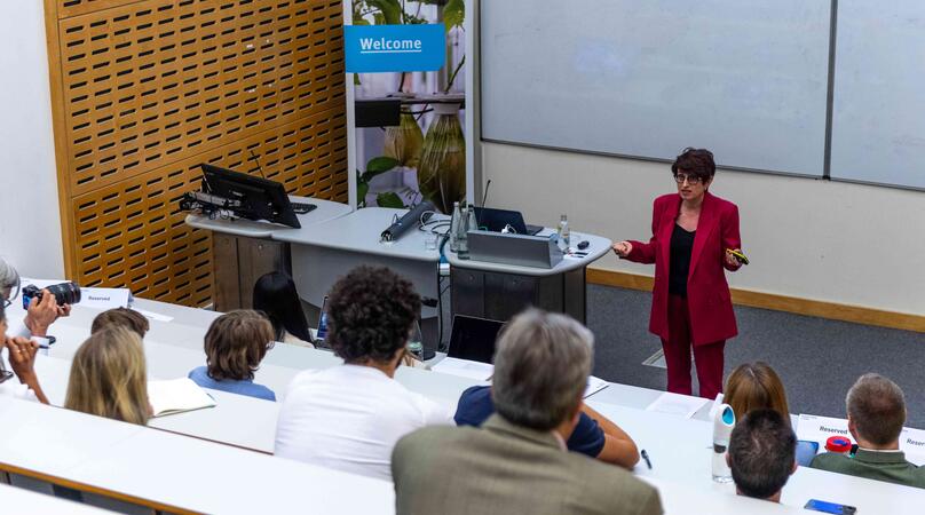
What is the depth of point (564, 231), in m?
6.332
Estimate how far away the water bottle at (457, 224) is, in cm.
625.4
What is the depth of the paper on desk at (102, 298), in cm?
587.7
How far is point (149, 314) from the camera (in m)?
5.861
